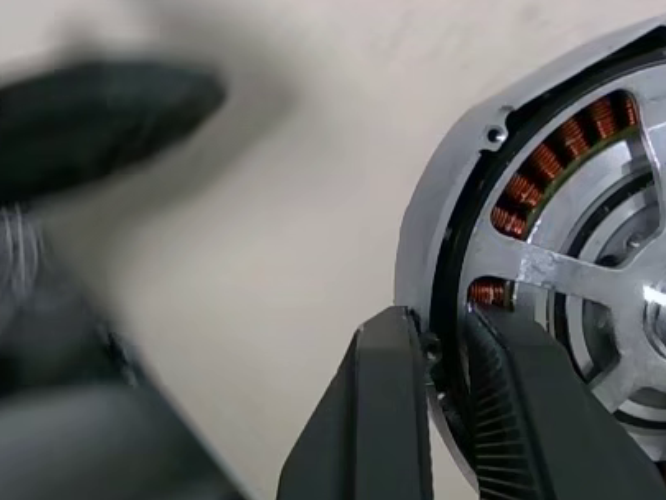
Which would the camera see as farther away: the motor housing at pixel column 566, row 147 or the point at column 255, row 400?
1. the point at column 255, row 400
2. the motor housing at pixel column 566, row 147
-> 1
Straight-line distance, the point at column 655, row 487 to the motor housing at pixel column 566, row 147?
1. 5.2 centimetres
2. 10.4 centimetres
3. 7.3 centimetres
-> 1
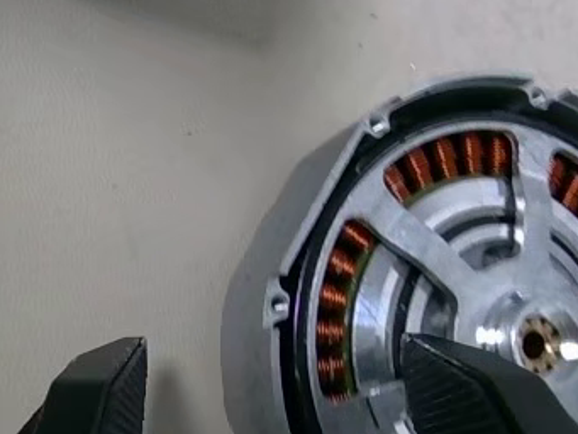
Straight-line distance, the rotor at pixel column 512, row 338 to the housing at pixel column 261, row 387?
1. 1.3 centimetres
2. 2.4 centimetres
3. 0.7 centimetres
4. 4.4 centimetres
-> 4
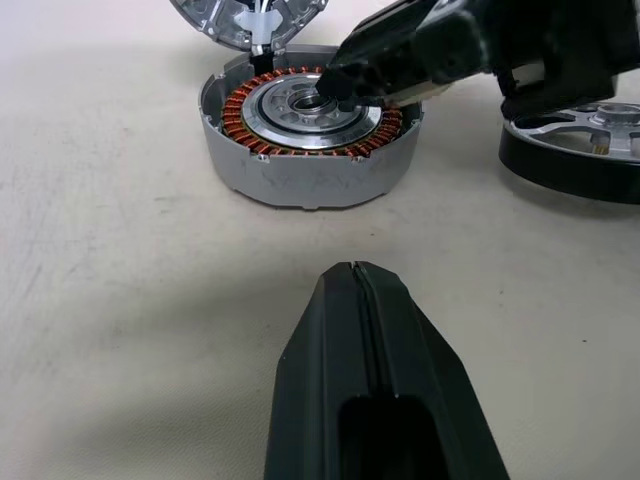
Straight-line distance, the copper-wound round metal motor housing at pixel column 311, row 131 to the point at column 78, row 168?
1. 21.6 centimetres
2. 5.2 centimetres
3. 10.6 centimetres
4. 44.0 centimetres
-> 3
